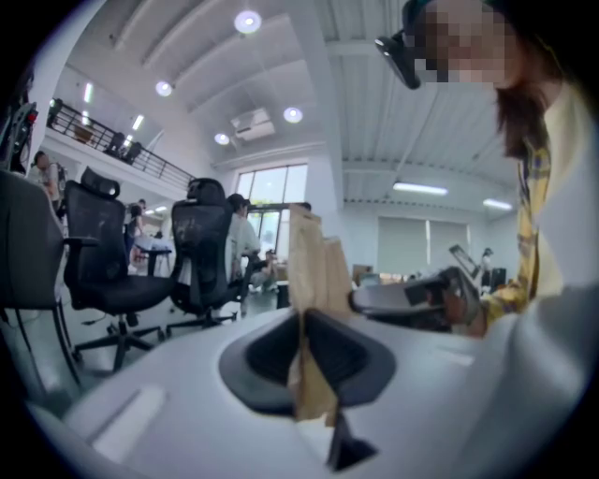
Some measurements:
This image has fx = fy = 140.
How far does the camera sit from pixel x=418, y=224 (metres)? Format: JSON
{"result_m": 3.59}
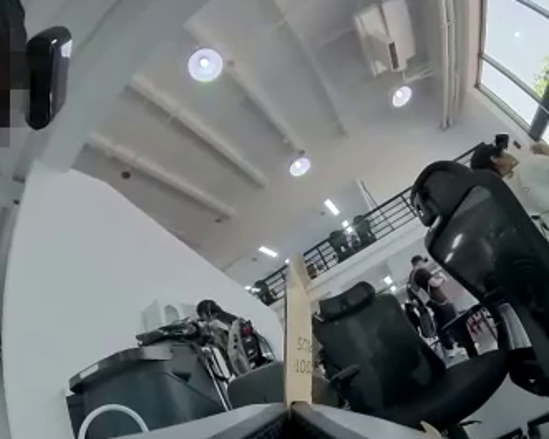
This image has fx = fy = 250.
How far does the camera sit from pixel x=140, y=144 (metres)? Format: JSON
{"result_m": 5.03}
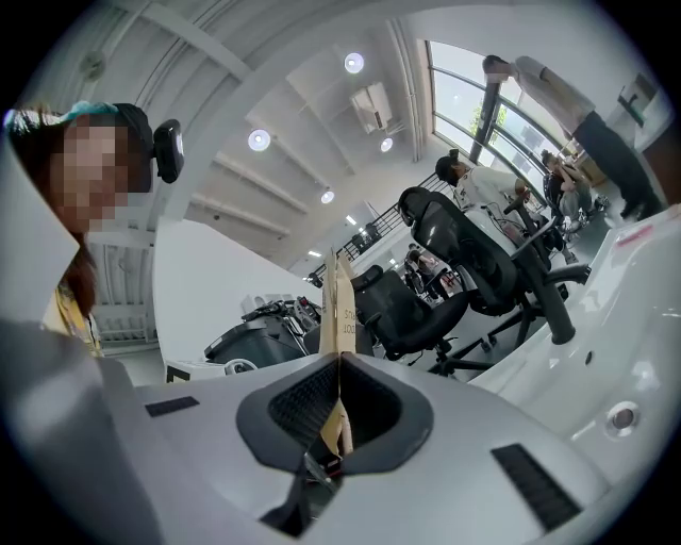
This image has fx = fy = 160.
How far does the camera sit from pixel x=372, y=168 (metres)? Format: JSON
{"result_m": 5.42}
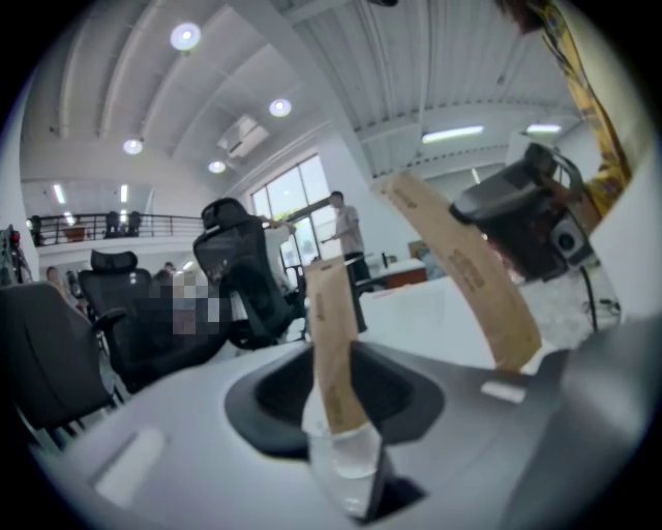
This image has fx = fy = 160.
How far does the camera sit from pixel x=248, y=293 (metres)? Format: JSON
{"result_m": 0.77}
